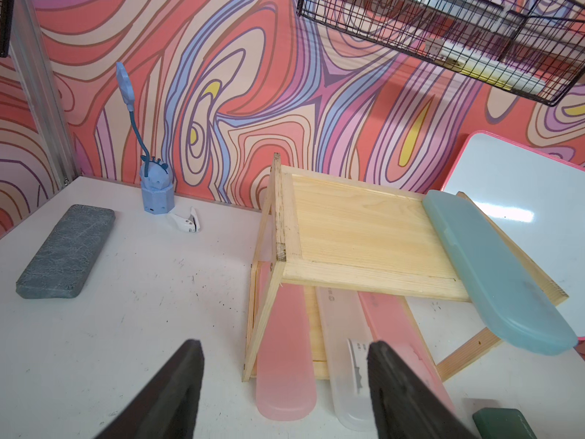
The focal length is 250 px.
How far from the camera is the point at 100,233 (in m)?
0.409

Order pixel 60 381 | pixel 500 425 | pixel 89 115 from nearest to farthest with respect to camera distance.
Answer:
pixel 60 381, pixel 500 425, pixel 89 115

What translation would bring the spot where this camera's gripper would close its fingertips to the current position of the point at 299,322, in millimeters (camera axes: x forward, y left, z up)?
(276, -13, -95)

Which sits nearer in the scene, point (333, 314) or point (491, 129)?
point (333, 314)

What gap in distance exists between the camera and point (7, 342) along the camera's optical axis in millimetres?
297

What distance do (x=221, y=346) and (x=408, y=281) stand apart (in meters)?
0.273

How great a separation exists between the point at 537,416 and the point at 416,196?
38.7 centimetres

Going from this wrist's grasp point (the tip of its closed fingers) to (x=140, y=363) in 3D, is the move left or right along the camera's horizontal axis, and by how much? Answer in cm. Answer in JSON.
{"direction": "left", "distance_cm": 19.6}

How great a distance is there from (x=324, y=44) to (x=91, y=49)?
16.90 inches

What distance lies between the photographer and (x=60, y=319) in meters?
0.329

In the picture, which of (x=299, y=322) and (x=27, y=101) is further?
(x=27, y=101)

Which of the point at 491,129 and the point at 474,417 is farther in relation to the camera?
the point at 491,129

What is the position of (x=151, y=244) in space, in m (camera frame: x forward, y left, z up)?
(0.456, 0.265, -0.044)

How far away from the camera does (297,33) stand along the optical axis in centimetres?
44.0

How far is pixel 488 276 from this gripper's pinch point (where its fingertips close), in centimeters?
24.1

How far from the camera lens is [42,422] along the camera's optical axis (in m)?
0.258

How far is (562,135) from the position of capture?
0.552 metres

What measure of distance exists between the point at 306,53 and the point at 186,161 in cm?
34.0

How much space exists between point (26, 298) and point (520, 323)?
0.575 m

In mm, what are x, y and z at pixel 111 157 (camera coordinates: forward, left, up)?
(555, 417, 134)

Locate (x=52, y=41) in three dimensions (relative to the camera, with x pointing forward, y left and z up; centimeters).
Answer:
(42.8, 43.3, 30.0)

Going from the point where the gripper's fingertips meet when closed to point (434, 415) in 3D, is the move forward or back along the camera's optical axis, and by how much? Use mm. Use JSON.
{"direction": "back", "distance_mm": 35}

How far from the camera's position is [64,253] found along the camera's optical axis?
0.367 m

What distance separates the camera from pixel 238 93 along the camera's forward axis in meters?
0.495

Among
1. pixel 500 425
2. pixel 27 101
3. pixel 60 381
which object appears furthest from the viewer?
pixel 27 101

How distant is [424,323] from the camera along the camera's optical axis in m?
0.485

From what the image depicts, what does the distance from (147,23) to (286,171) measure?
37.5cm
